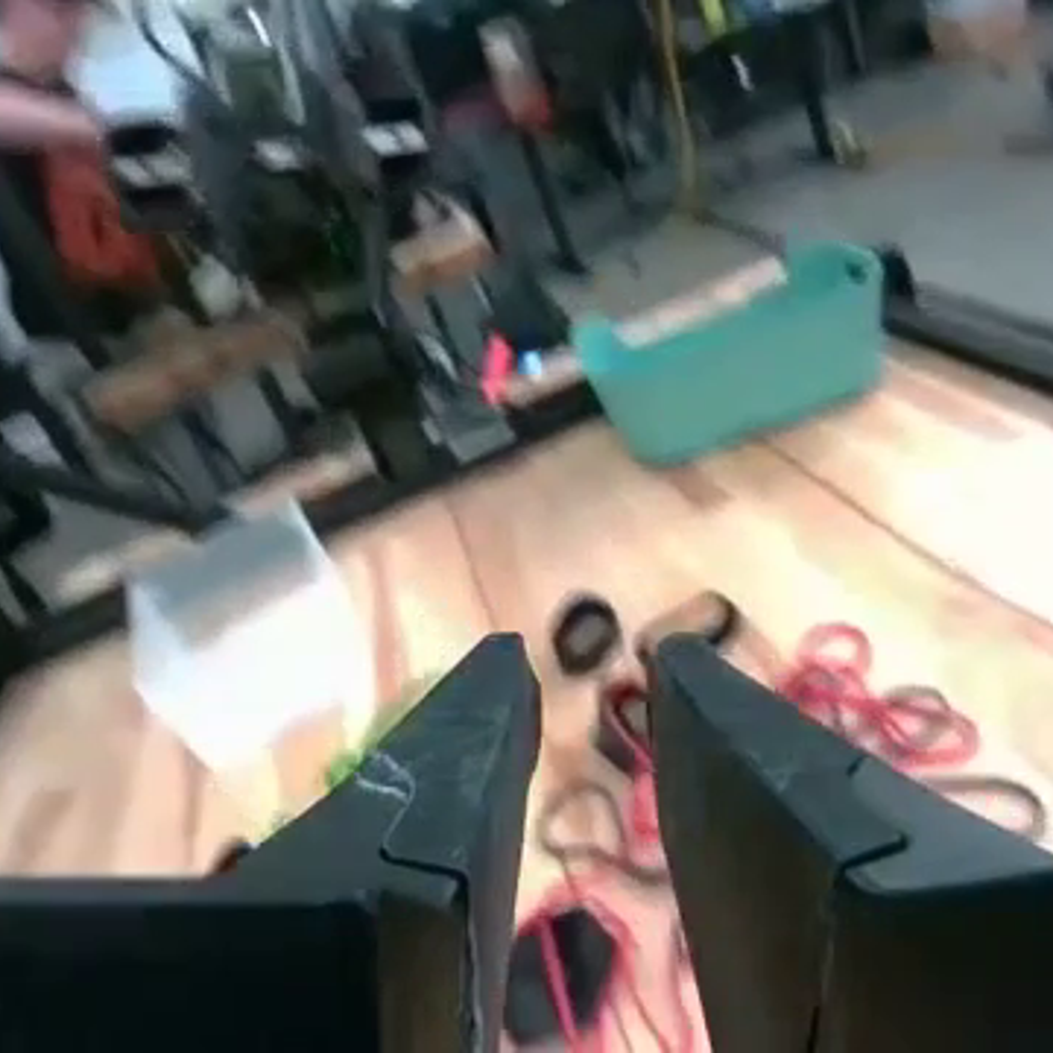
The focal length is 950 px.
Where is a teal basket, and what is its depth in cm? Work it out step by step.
Position in the image: (723, 381)
Edge pixels: (600, 401), (880, 307)
Span in the image = sqrt((880 - 600)**2 + (401 - 307)**2) = 295 px
Actual span ~ 18.5 cm
Distance from the camera = focal length * actual span / span in the image = 950 * 18.5 / 295 = 59.6 cm
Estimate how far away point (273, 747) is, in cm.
53.2
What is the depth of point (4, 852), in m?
0.543
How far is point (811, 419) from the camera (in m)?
0.626
